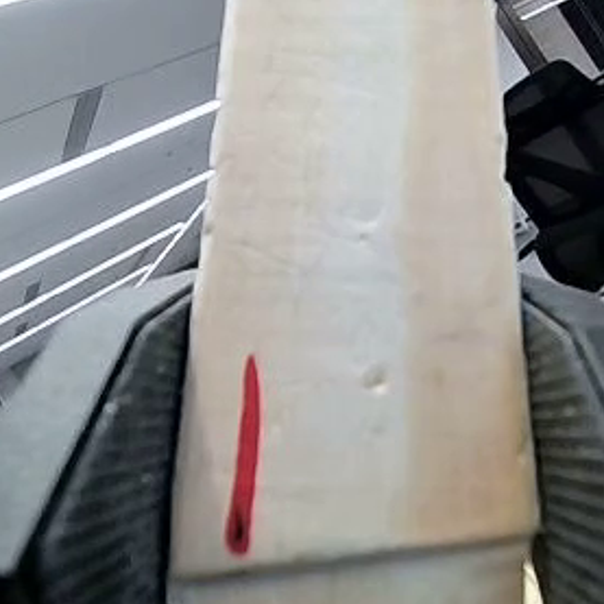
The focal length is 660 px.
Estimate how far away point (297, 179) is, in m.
0.082
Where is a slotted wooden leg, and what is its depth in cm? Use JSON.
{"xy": [352, 528], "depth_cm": 6.9}
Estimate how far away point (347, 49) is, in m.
0.090
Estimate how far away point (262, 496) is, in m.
0.070
